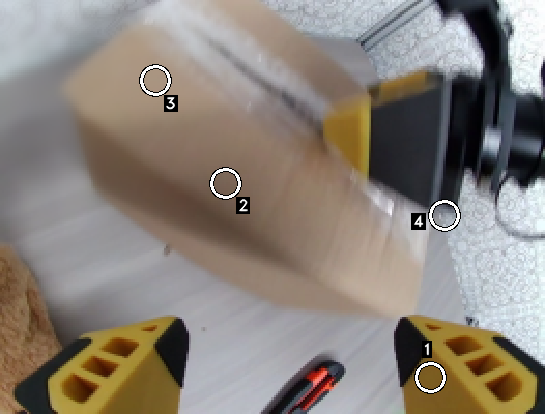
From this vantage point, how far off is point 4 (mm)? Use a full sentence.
The range from the camera to point 4 is 581 millimetres.

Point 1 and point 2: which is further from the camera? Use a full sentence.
In terms of distance to the camera, between point 1 and point 2 the larger belongs to point 2.

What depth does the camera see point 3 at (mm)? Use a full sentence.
The distance between the camera and point 3 comes out to 105 millimetres.

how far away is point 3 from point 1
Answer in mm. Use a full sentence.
Measured point to point, point 1 and point 3 are 149 millimetres apart.

